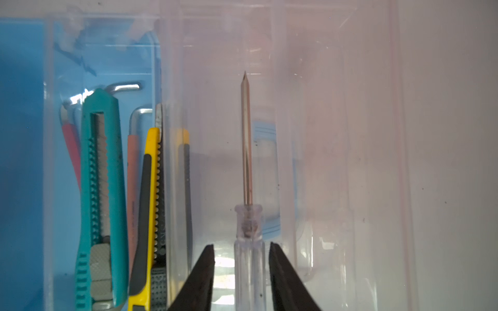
Straight-line range from the fingertips to the teal utility knife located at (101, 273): 4 inches.
